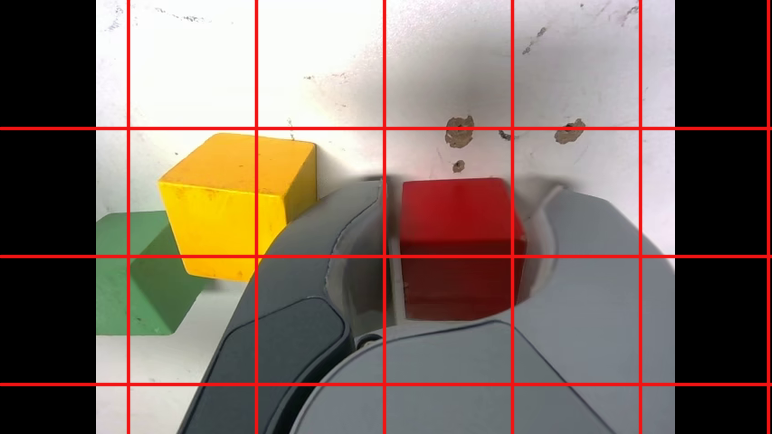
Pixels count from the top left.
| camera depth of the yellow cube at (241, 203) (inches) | 4 |
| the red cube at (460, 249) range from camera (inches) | 4 |
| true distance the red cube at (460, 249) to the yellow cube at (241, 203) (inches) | 3 |
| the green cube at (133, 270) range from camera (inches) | 5 |
